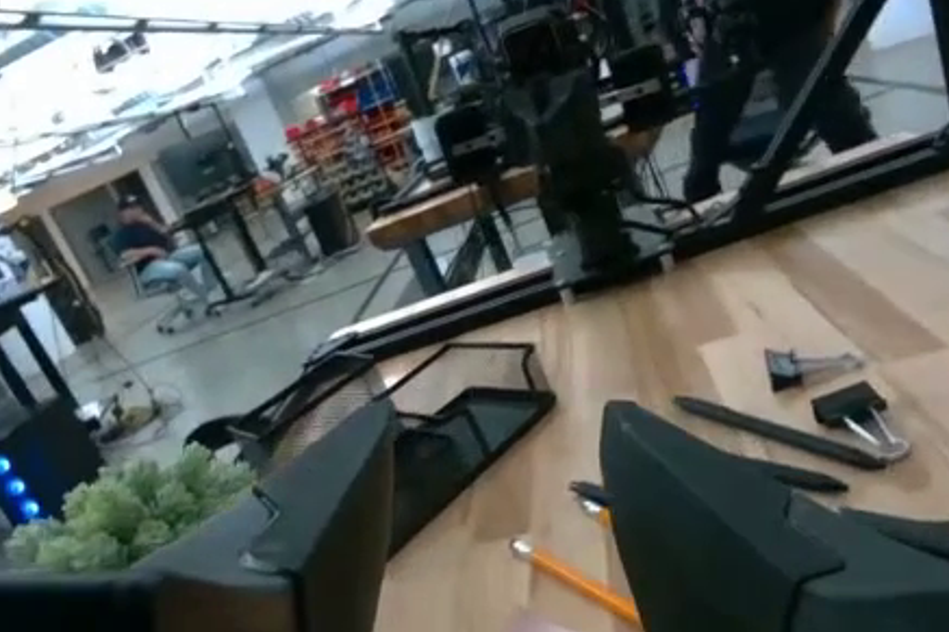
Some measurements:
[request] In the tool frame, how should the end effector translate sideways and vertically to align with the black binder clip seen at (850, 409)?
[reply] Right by 8.5 inches and down by 5.0 inches.
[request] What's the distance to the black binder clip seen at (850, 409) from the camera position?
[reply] 15.5 inches.
